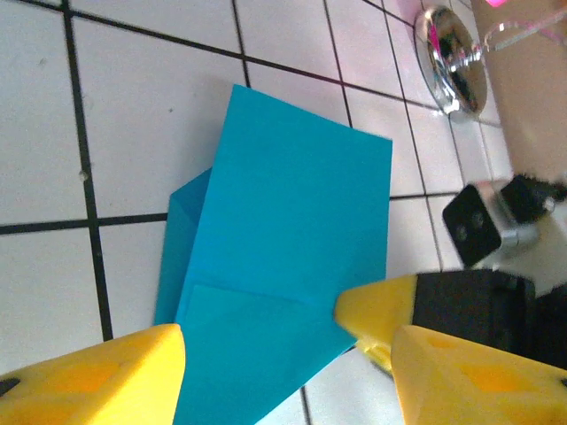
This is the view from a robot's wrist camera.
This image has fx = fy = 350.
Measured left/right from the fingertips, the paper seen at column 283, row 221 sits 0.1cm left.
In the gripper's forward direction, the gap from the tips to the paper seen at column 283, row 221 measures 8.2cm.
